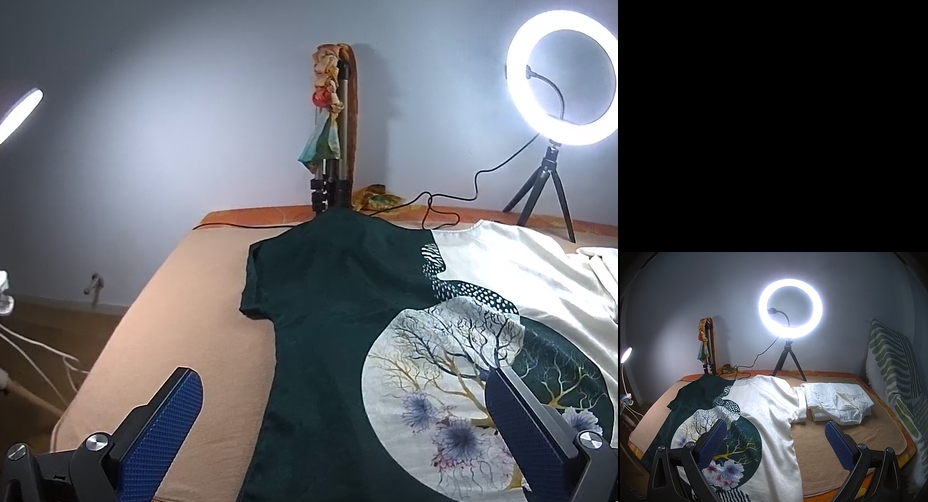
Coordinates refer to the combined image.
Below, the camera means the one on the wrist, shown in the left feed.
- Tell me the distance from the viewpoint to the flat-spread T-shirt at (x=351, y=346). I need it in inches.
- 13.5 inches.
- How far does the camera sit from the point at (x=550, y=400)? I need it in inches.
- 9.7 inches.
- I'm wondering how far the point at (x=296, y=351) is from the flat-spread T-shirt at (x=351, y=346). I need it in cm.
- 5.8 centimeters.
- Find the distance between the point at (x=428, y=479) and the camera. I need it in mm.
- 207 millimeters.
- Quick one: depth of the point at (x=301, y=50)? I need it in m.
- 0.538 meters.
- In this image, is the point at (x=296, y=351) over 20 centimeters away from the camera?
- Yes.
